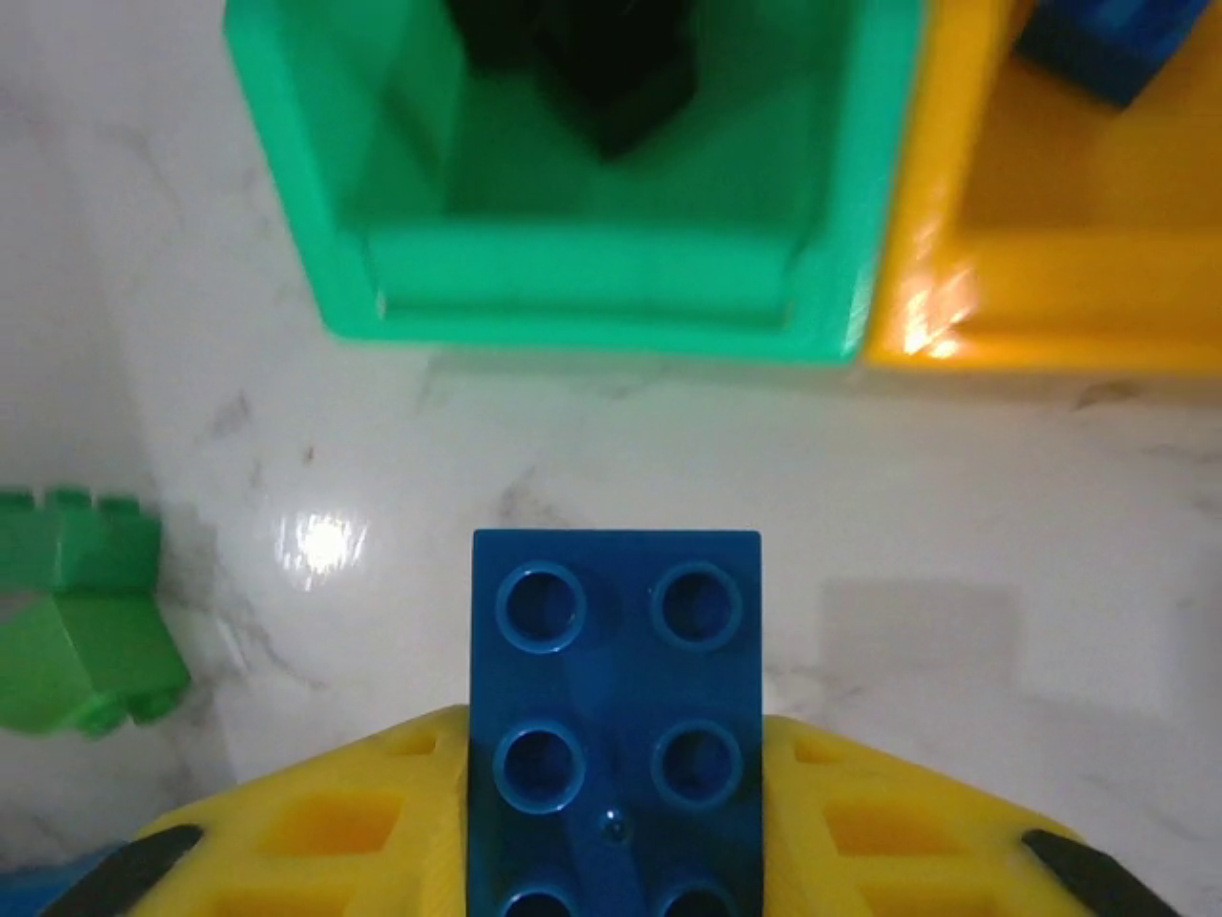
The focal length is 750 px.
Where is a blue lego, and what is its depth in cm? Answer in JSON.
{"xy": [617, 803], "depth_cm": 7.8}
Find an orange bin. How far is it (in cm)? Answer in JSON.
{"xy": [1054, 243], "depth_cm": 13.6}
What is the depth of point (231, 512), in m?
0.202
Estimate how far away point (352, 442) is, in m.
0.201
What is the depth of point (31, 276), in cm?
22.4
